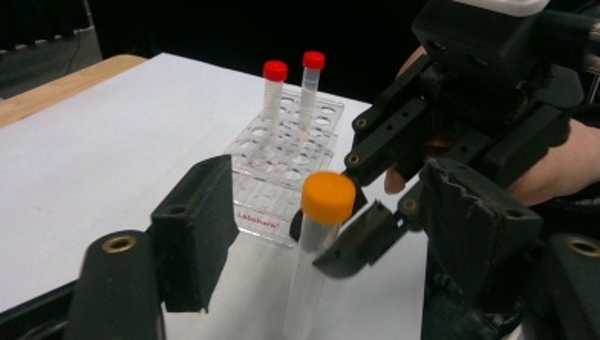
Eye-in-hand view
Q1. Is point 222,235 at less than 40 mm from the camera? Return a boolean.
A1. False

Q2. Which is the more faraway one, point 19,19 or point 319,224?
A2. Point 19,19

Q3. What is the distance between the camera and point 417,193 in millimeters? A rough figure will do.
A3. About 141 mm

